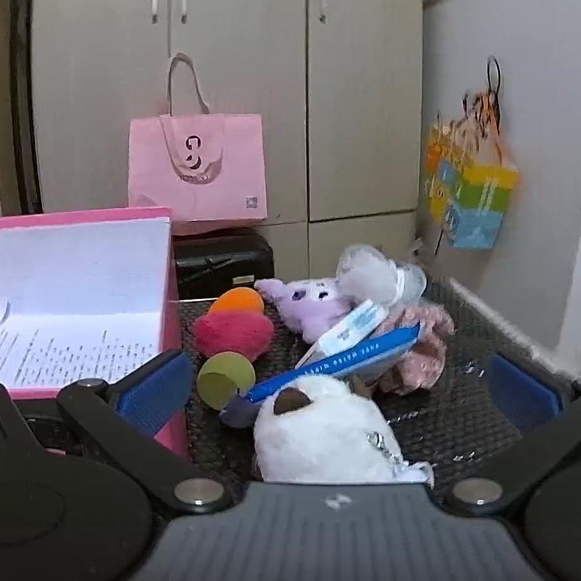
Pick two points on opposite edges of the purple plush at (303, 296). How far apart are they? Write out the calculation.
True size: about 5.7 cm
Edges: (280, 316), (327, 278)
Size in pixels = sqrt((327 - 280)^2 + (316 - 278)^2) = 60 px
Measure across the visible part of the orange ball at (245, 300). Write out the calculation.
True size: about 4.3 cm
Edges: (216, 300), (263, 300)
Size in pixels = 263 - 216 = 47 px
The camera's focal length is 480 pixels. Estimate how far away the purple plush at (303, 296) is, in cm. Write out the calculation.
Depth = focal length * true size / size in pixels = 480 * 5.7 / 60 = 45.6 cm
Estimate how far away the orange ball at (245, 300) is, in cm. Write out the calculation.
Depth = focal length * true size / size in pixels = 480 * 4.3 / 47 = 43.9 cm
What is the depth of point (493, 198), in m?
0.958
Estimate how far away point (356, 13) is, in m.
1.162
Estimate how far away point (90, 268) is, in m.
0.414
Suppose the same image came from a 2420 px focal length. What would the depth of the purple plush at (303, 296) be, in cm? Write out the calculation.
Depth = focal length * true size / size in pixels = 2420 * 5.7 / 60 = 229.9 cm
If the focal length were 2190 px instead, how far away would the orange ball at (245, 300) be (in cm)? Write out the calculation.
Depth = focal length * true size / size in pixels = 2190 * 4.3 / 47 = 200.4 cm
